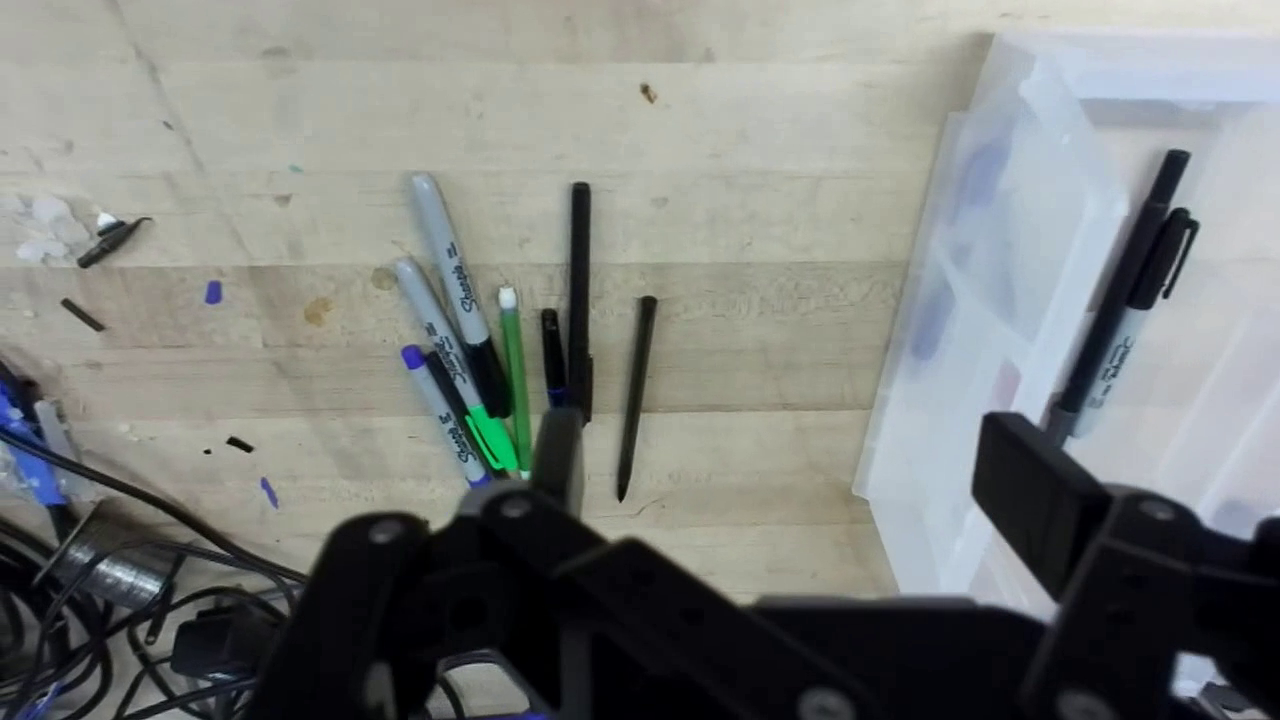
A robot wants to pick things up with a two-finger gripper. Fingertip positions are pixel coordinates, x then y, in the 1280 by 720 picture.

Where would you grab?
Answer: [[1055, 330], [1167, 314]]

